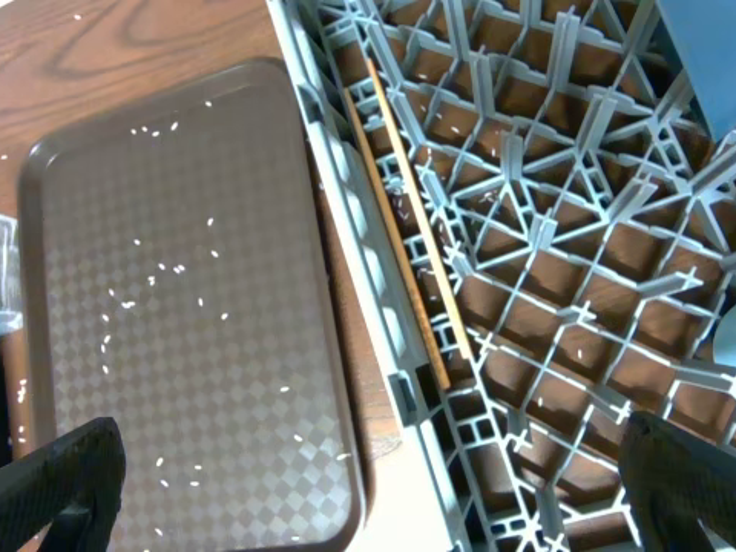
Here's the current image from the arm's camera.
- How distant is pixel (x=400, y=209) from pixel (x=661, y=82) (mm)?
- about 197 millimeters
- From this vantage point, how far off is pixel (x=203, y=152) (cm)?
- about 44.2 centimeters
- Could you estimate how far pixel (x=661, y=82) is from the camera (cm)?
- about 33.5 centimeters
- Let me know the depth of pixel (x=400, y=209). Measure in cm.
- about 37.6 centimeters
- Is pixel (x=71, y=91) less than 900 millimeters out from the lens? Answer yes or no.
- yes
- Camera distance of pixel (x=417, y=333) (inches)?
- about 13.4 inches
